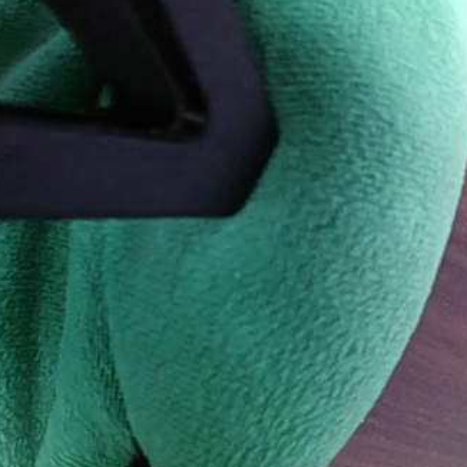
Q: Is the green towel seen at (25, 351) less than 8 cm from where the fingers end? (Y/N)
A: Y
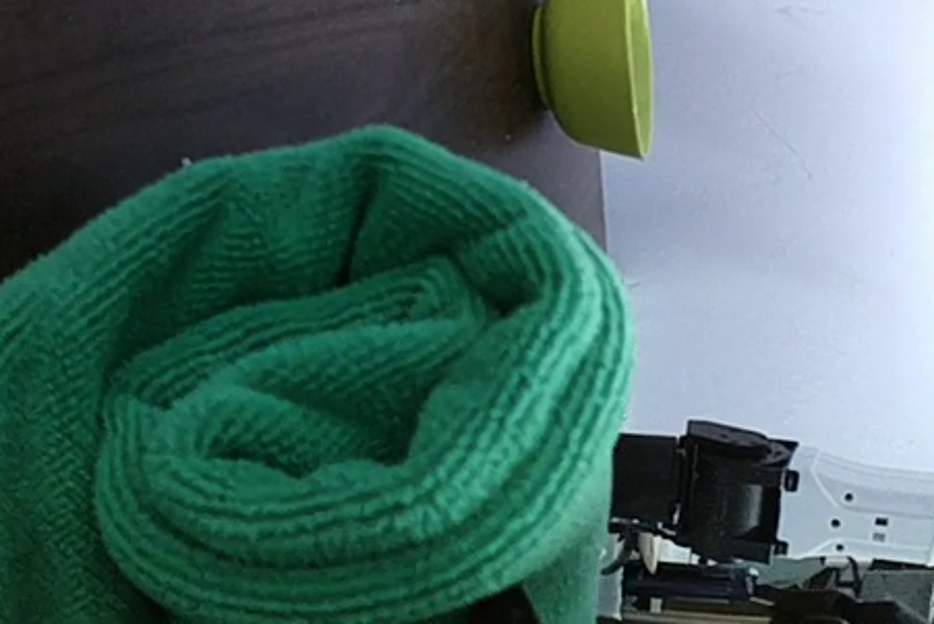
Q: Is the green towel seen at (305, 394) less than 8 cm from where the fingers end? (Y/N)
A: Y
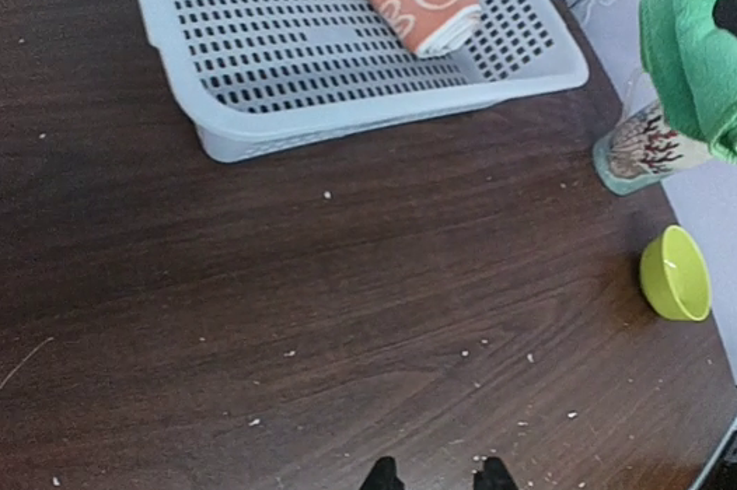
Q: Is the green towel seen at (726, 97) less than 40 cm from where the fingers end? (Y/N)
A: Y
